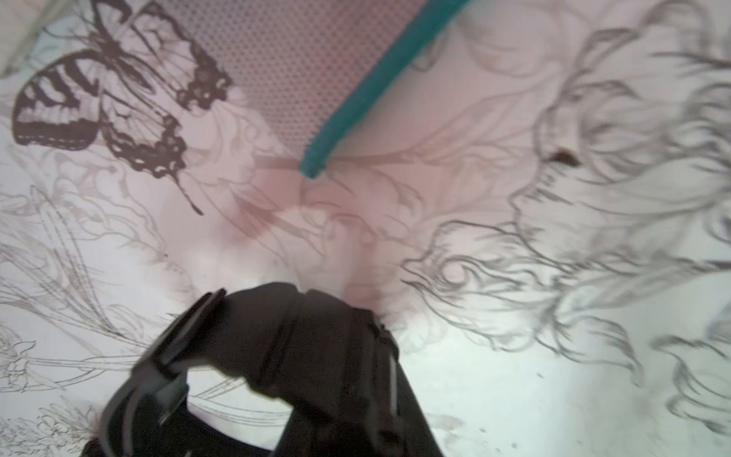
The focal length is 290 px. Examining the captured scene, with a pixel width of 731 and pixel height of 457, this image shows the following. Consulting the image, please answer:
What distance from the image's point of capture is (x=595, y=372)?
0.106 m

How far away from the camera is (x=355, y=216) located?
9.1 centimetres

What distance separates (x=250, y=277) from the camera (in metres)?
0.104

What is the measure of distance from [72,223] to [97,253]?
0.50 inches

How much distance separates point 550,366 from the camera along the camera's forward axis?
107 millimetres

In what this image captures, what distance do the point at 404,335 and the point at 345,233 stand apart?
0.141 ft

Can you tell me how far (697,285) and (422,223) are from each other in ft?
0.273

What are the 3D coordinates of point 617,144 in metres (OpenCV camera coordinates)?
(0.066, -0.021, 0.076)

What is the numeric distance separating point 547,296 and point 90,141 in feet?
0.508

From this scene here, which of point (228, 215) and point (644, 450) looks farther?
point (644, 450)

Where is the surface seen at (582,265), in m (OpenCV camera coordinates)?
(0.066, 0.010, 0.090)

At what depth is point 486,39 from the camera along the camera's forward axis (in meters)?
0.069

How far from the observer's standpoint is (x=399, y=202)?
88 millimetres

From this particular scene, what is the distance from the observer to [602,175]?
8.0 cm

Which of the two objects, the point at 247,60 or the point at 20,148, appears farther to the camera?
the point at 20,148

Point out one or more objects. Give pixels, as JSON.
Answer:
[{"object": "black watch", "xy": [300, 362]}]

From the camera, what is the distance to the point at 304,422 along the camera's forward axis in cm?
6.7

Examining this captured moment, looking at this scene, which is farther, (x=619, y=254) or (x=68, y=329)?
(x=68, y=329)
